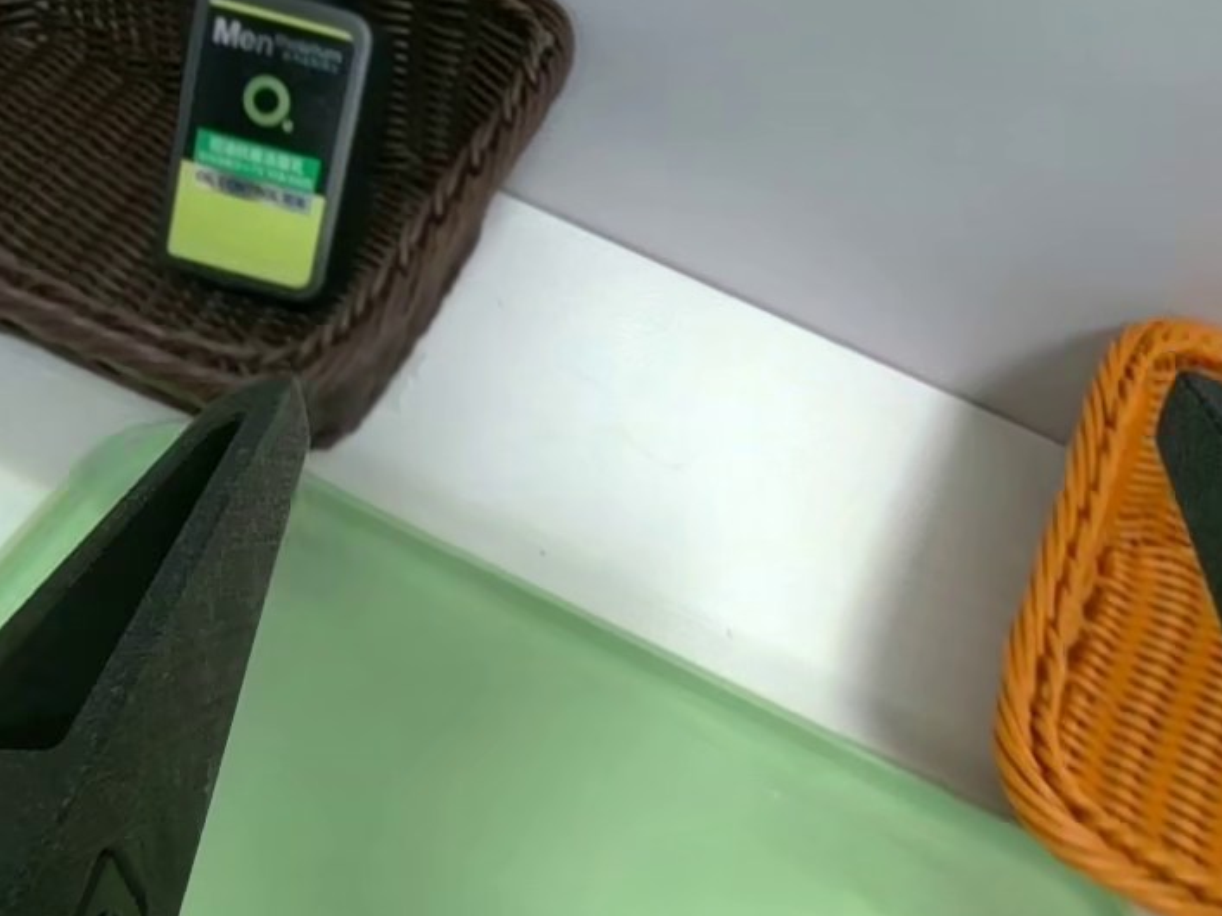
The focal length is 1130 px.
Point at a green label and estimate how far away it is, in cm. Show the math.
Pixel: (272, 166)
Endpoints: (195, 145), (319, 179)
Apparent span = √((319 - 195)² + (179 - 145)²) = 129 px
True span ≈ 4.5 cm
Distance = focal length · true span / apparent span = 1130 · 4.5 / 129 = 39.4 cm
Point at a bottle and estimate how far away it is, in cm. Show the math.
Pixel: (280, 97)
Endpoints: (184, 76), (382, 108)
Apparent span = √((382 - 184)² + (108 - 76)²) = 201 px
True span ≈ 6.7 cm
Distance = focal length · true span / apparent span = 1130 · 6.7 / 201 = 37.7 cm
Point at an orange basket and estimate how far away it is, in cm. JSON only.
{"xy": [1132, 763], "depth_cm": 37.3}
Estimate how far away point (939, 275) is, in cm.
42.0
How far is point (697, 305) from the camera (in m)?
0.472
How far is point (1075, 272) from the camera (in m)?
0.390
